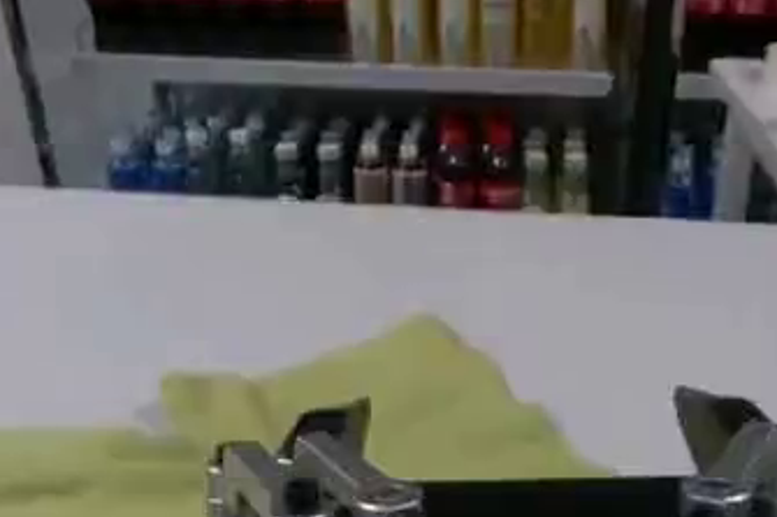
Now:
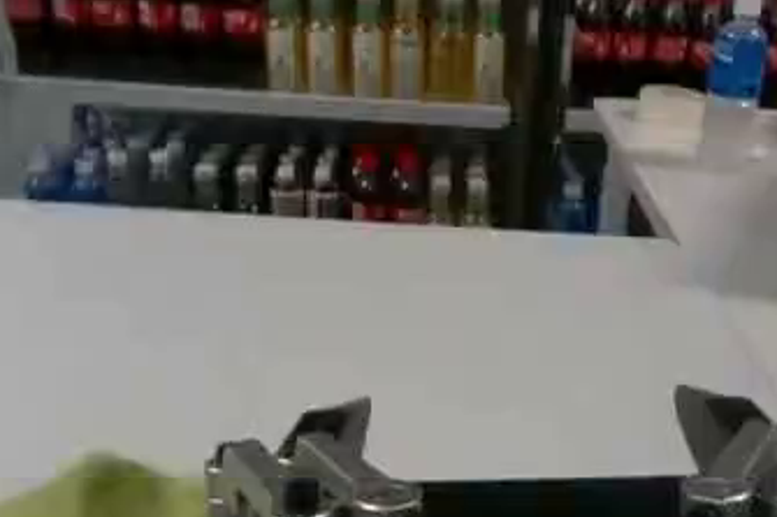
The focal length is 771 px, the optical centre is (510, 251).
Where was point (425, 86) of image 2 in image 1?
[518, 53]
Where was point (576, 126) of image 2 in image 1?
[689, 93]
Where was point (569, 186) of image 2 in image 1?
[677, 160]
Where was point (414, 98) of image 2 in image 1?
[506, 66]
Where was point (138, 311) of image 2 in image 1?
[187, 327]
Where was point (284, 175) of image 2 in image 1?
[367, 152]
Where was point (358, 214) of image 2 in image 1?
[446, 193]
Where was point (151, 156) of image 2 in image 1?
[231, 135]
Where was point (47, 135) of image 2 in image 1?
[128, 115]
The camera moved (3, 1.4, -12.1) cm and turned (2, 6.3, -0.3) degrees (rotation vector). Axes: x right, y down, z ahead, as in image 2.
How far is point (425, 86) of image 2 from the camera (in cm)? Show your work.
Same point in image 1: (518, 53)
Lens distortion: small
With the camera's turn undone = (518, 53) rotated by (-2, -6.3, 0.3) degrees = (434, 80)
Parallax in x = 434 − 425 = 9 px, too small to triangulate
Depth by eye ≈ 138.1 cm
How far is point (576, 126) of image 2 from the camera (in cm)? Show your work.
Same point in image 1: (689, 93)
Lens distortion: small
With the camera's turn undone = (689, 93) rotated by (-2, -6.3, 0.3) degrees = (601, 124)
Parallax in x = 601 − 576 = 25 px
Pixels from centre = 601 − 510 = 91 px
Depth = (focal length × move right − pixels from centre × move ahead) ÷ parallax = (771 × 3 − 91 × (-12.1)) ÷ 25 = (2313 − (-1101.1)) ÷ 25 = 3414.1 ÷ 25 = 136.6 cm
